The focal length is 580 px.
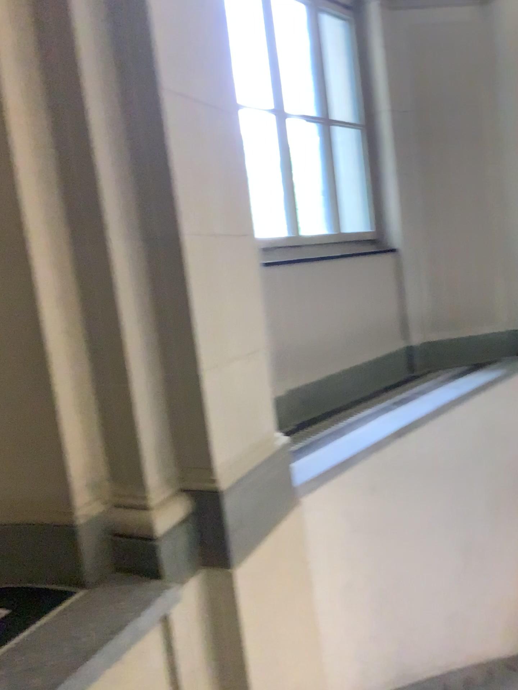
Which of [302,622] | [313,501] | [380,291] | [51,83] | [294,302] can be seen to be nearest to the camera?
[51,83]

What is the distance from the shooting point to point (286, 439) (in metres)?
2.93

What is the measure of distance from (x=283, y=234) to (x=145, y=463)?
234cm

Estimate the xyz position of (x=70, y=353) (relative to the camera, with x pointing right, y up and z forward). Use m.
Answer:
(-0.69, -0.04, 2.09)

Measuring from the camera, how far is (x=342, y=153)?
462cm

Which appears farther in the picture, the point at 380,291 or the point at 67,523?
the point at 380,291

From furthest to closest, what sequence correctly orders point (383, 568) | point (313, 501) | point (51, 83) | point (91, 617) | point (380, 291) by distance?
point (380, 291), point (383, 568), point (313, 501), point (51, 83), point (91, 617)

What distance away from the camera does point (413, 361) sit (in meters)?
4.90

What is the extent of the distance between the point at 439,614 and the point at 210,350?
2959 millimetres

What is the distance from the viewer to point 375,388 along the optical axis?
4473 mm

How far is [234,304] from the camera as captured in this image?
2.42 meters

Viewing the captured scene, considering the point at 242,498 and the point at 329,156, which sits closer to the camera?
the point at 242,498

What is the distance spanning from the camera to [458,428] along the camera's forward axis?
166 inches

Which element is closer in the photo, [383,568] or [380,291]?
[383,568]

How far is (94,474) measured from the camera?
2.16 meters

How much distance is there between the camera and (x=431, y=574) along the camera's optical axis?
12.9ft

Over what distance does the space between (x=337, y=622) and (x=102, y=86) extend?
2771 mm

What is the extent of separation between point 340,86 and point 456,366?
98.6 inches

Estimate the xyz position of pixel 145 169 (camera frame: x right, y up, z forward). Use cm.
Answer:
(-41, 63, 209)

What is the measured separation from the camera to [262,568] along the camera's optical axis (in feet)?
7.87

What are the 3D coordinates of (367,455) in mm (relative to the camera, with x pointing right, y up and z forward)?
(607, -640, 3279)

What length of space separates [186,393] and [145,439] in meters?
0.22

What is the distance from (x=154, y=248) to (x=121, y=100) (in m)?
0.54
